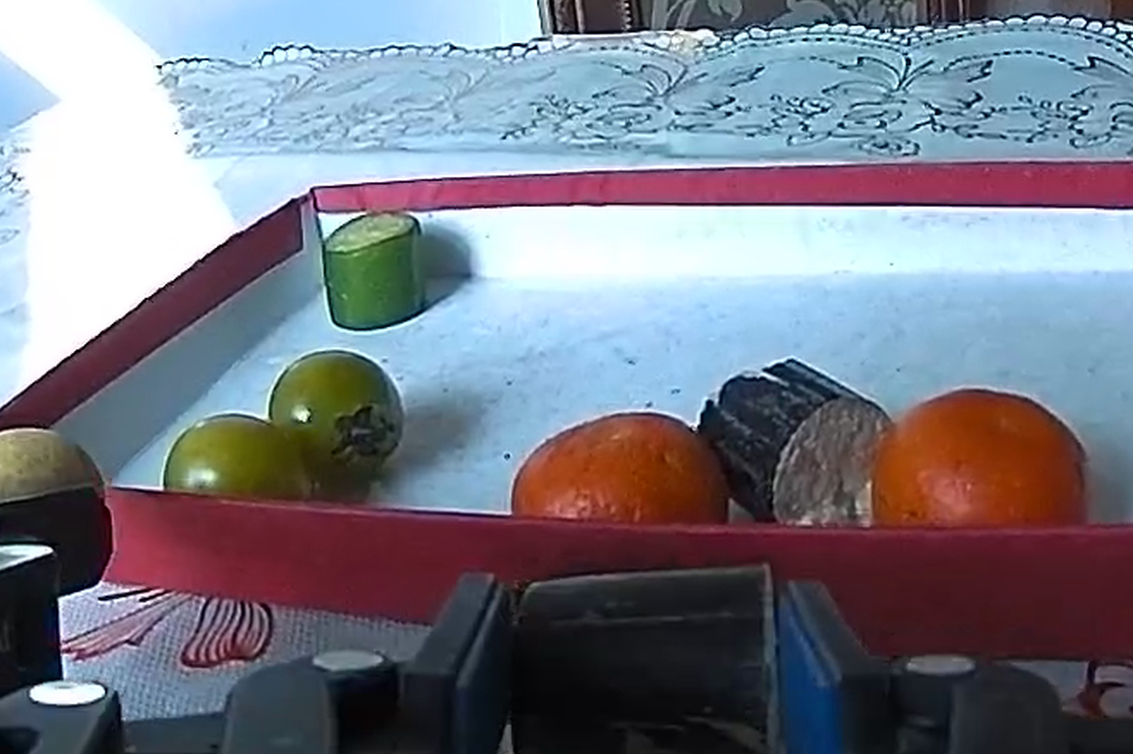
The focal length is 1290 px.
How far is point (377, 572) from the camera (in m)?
0.248
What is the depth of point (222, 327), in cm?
38.7
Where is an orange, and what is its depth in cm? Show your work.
Pixel: (968, 457)
Opposite edges: (875, 457), (1083, 457)
Apparent span = 1083 - 875 = 208 px
Actual span ≈ 4.0 cm
Depth = focal length × actual span / apparent span = 1290 × 4.0 / 208 = 24.8 cm
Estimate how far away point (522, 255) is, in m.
0.421
